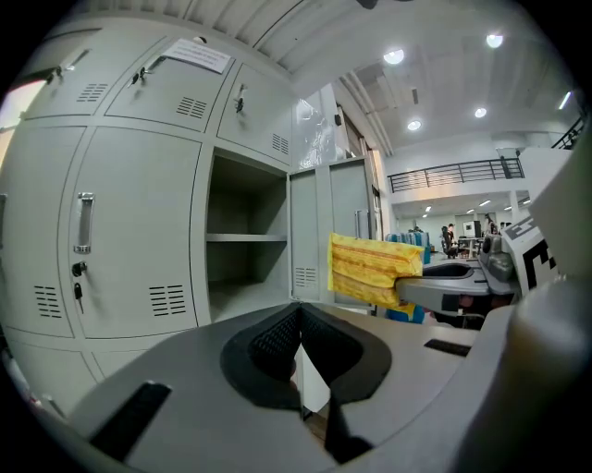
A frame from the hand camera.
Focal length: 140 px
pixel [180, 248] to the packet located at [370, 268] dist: 32.8 cm.
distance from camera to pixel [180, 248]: 22.7 cm.
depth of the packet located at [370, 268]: 16.2 cm.
